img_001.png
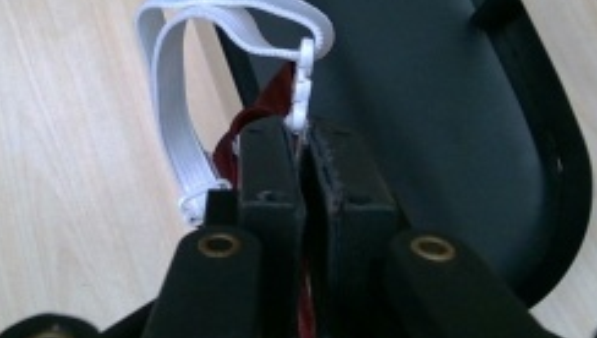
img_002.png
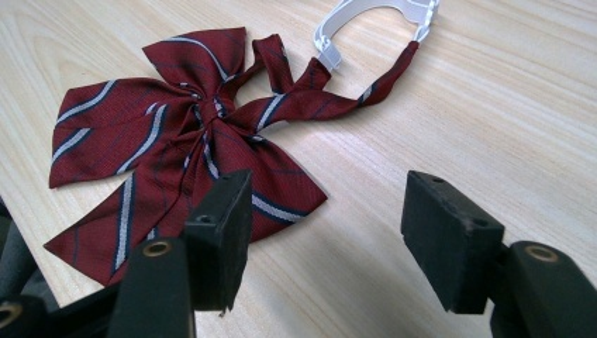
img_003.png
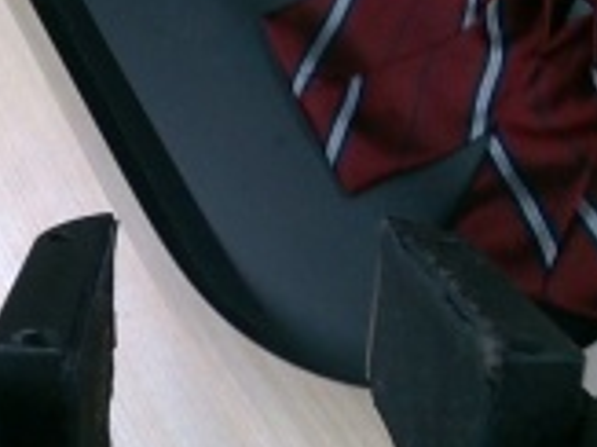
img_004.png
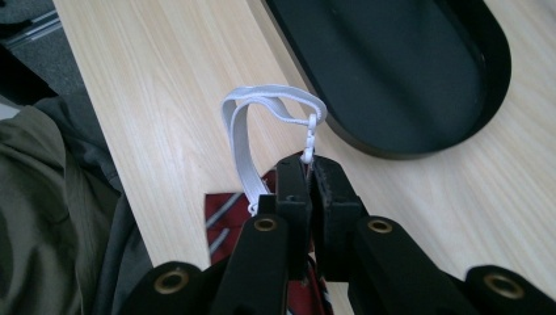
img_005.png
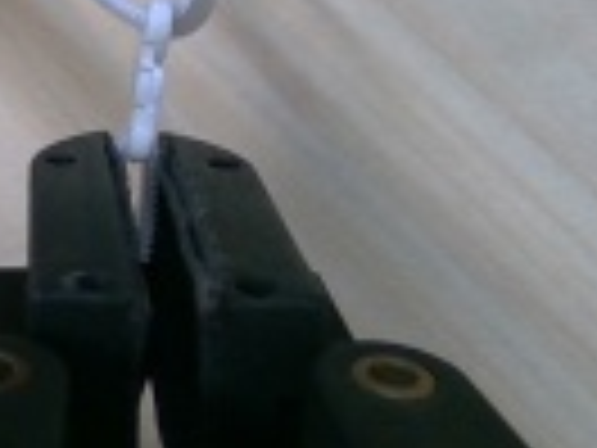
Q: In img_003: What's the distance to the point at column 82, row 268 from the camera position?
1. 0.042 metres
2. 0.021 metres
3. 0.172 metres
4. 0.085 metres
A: 4.
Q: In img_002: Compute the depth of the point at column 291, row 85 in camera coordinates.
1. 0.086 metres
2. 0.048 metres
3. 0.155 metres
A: 3.
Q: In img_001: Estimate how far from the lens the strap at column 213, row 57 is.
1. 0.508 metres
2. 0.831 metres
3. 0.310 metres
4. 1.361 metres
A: 3.
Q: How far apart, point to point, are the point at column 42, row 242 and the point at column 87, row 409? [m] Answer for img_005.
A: 0.015 metres
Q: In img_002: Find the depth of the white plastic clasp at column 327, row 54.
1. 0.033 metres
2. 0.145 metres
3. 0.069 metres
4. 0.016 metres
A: 2.
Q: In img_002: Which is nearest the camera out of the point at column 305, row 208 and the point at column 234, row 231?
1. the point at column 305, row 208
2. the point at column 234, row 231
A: 2.
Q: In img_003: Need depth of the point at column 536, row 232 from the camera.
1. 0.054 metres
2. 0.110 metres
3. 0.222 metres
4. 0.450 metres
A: 3.
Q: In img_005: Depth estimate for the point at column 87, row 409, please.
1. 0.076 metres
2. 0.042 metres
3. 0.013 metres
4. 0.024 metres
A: 1.
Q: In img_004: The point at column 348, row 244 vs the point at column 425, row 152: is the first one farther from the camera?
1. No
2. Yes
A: 1.
